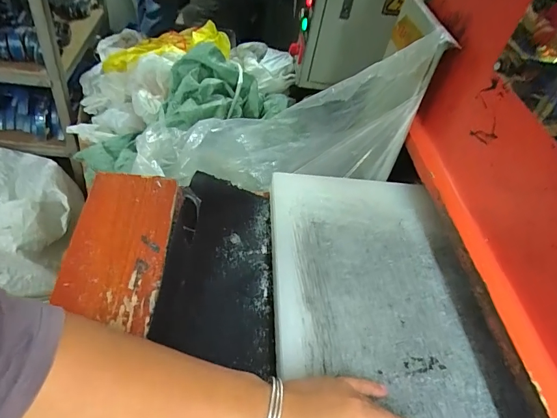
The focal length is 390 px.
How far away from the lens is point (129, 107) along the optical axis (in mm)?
1102

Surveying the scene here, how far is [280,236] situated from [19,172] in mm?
1131

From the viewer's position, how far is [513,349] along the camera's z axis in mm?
375

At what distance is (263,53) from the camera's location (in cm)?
125.5

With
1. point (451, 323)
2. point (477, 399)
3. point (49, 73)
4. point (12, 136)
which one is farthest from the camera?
point (12, 136)

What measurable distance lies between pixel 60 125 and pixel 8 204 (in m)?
0.31

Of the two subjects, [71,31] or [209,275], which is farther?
[71,31]

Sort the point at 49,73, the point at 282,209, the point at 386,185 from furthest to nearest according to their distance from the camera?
the point at 49,73
the point at 386,185
the point at 282,209

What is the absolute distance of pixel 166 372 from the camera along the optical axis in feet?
0.98

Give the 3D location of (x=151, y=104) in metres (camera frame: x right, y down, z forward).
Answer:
(-0.337, -0.278, 1.051)

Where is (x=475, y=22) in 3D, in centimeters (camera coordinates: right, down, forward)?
(23.8, -22.5, 47.6)

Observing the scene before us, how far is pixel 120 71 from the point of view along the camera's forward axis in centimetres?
114.0

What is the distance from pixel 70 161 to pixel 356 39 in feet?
3.24

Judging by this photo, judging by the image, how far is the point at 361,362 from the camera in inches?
15.97

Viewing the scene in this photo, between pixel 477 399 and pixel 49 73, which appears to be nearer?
pixel 477 399

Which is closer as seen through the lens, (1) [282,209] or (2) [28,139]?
(1) [282,209]

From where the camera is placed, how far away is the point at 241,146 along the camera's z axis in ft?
2.55

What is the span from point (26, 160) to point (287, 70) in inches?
35.01

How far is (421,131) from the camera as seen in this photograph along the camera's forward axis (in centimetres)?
56.4

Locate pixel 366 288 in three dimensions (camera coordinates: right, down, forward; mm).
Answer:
(104, 94, 468)

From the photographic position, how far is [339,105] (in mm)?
640

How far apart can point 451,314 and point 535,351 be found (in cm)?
10.7

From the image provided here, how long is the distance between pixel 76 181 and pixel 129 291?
3.565ft
